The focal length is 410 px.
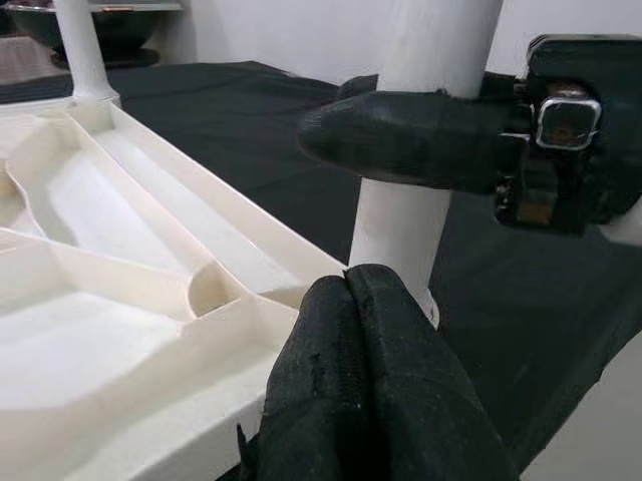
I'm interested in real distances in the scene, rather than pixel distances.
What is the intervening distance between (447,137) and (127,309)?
6.13 inches

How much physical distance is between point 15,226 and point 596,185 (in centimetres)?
27.3

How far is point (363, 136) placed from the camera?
120 mm

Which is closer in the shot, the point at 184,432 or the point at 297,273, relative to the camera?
the point at 184,432

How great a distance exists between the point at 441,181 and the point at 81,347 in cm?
15.6

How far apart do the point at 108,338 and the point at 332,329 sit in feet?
0.459

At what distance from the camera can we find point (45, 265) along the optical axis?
0.628ft

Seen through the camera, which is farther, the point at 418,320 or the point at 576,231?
the point at 576,231

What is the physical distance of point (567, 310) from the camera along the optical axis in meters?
0.272

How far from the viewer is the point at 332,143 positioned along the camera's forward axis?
0.409ft

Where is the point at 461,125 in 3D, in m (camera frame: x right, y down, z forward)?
(0.039, -0.033, 0.114)

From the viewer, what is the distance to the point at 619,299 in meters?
0.291

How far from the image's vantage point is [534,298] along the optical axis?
27.8 centimetres

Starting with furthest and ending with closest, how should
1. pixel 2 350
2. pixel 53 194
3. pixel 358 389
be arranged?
pixel 53 194 → pixel 2 350 → pixel 358 389

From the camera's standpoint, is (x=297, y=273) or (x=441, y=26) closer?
(x=441, y=26)

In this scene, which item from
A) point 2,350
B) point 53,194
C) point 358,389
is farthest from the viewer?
point 53,194

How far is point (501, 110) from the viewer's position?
0.117 meters

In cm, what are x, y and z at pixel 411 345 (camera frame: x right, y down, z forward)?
(1.4, 1.7, 6.5)

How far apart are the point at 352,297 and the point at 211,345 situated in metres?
0.087

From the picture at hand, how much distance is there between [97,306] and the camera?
187 mm

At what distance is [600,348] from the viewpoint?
256 mm

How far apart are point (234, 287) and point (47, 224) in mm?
135

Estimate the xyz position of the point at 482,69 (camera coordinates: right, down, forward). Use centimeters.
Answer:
(5.1, -5.5, 12.8)
